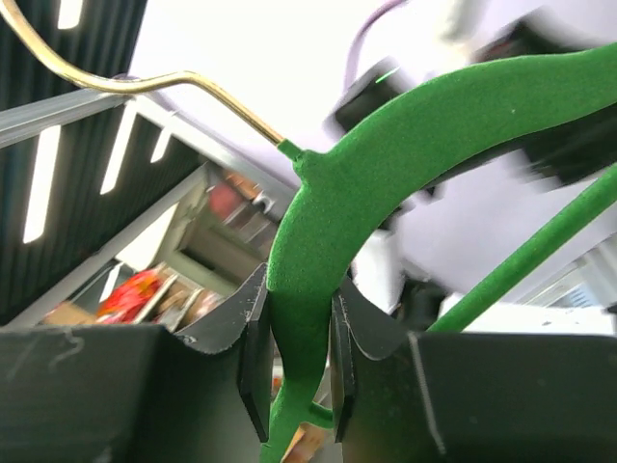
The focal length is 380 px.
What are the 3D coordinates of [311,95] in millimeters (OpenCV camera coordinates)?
(3, -241, 672)

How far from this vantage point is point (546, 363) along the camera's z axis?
0.033 metres

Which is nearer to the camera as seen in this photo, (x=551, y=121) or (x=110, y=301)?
(x=551, y=121)

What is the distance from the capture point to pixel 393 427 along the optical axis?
54 mm

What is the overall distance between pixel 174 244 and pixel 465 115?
5.418m

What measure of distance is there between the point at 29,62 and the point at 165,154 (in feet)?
7.557

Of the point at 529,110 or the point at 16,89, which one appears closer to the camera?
the point at 529,110

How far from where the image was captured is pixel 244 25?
632mm

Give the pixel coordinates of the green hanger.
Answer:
(405,125)

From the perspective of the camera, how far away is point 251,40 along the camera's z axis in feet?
2.111

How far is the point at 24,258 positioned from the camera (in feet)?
10.536

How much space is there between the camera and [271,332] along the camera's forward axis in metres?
0.121

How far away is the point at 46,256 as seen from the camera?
11.356 feet

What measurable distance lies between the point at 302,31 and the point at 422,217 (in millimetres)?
407

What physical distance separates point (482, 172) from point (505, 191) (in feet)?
0.192

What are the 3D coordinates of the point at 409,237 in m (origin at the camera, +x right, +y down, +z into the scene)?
(0.206, 0.014, 0.782)

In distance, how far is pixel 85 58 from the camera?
2586 millimetres

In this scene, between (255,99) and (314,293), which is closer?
(314,293)
